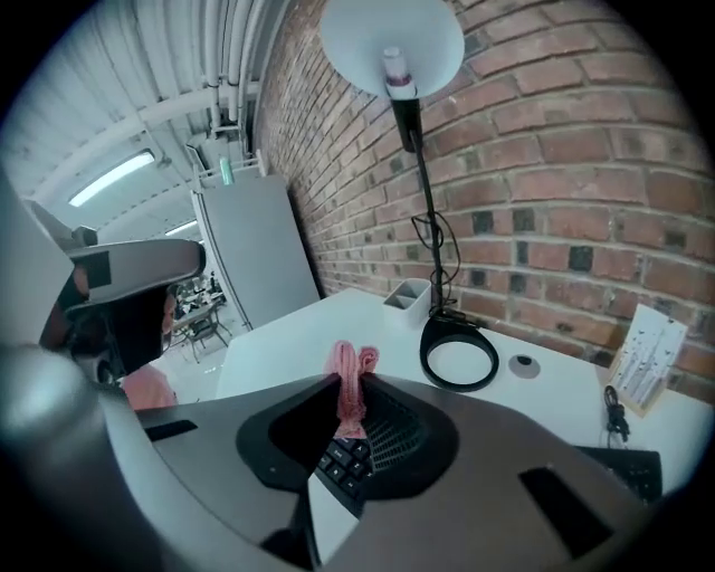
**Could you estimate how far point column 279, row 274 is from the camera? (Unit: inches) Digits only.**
38.6

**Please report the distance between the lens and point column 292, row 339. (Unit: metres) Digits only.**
0.506

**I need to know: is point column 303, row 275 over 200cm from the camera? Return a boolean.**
False

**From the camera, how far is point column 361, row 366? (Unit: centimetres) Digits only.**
10.3

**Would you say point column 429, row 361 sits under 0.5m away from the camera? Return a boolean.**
True

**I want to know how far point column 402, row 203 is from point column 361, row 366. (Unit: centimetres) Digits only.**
42.8

